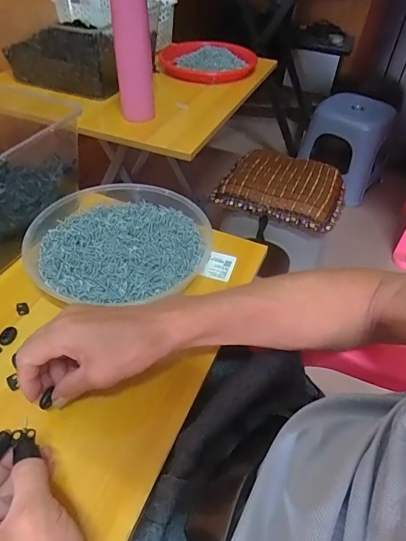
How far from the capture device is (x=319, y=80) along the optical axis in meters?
2.25

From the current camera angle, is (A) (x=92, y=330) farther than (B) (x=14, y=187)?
No

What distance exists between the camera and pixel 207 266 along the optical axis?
1.700 feet

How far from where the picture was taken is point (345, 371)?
1.494 feet

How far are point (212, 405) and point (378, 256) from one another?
1.25m

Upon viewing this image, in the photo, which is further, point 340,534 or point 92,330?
point 92,330

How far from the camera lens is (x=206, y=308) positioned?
35.6 cm

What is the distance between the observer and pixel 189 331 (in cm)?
34.6

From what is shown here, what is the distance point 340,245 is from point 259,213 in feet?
1.97

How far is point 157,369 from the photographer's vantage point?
394 mm

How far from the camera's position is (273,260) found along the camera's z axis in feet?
3.27

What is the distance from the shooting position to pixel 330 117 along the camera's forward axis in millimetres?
1401

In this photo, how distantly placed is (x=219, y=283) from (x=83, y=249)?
179 mm

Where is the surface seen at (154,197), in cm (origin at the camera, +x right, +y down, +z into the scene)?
(-7.2, -10.7, 56.9)

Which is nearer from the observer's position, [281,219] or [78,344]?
[78,344]

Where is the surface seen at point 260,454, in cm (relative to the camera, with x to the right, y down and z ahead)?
(5.4, 17.4, 36.5)

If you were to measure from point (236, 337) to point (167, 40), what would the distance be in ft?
3.59

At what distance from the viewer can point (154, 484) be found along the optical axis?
0.32 meters

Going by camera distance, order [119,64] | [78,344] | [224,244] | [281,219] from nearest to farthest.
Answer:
[78,344] < [224,244] < [119,64] < [281,219]

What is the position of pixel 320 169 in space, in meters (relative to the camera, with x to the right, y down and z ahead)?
(0.317, -0.271, 1.045)

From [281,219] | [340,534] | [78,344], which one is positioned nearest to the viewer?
[340,534]

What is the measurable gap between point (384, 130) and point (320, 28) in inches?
38.96

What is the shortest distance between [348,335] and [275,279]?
3.66 inches
